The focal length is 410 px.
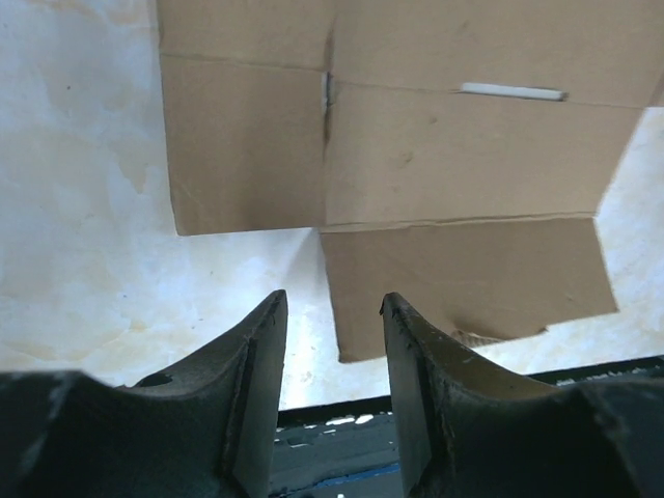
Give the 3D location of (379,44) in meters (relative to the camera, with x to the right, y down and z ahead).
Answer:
(0.016, -0.078, 0.152)

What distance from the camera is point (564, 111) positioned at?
197 millimetres

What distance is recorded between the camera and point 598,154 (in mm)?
219

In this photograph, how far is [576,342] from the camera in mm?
313

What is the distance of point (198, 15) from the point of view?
5.09 inches

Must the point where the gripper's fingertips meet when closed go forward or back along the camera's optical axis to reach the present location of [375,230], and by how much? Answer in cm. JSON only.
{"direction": "forward", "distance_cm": 4.5}

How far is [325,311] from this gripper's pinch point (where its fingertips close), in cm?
6.3

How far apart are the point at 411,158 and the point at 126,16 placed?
11.8 centimetres

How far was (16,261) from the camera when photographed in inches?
5.83

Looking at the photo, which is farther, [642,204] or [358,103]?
[642,204]

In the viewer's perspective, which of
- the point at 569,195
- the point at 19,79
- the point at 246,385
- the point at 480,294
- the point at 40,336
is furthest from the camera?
the point at 569,195

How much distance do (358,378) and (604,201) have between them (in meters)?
0.183

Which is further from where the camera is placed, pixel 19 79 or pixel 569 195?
pixel 569 195

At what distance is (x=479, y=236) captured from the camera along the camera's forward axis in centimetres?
21.4

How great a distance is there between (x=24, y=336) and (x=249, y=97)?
133 millimetres

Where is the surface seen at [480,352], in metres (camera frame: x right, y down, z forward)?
(0.098, 0.070, 0.277)

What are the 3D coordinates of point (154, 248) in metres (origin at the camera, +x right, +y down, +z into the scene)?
(-0.074, 0.000, 0.163)

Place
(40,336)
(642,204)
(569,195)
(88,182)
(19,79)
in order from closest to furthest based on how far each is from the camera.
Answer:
(19,79)
(88,182)
(40,336)
(569,195)
(642,204)

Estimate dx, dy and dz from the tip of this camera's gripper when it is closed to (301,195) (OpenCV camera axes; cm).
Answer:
(-1.6, -4.2, 2.3)

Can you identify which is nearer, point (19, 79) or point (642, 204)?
point (19, 79)

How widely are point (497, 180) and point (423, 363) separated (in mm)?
146

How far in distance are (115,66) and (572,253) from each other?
0.238 m

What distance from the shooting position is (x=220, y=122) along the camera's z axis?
14.8cm

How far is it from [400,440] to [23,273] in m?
0.148

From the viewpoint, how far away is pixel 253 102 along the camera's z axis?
0.148 metres

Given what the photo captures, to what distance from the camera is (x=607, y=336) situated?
325 mm

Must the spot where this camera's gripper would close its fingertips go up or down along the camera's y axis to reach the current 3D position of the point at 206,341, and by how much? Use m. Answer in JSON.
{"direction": "down", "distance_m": 0.025}
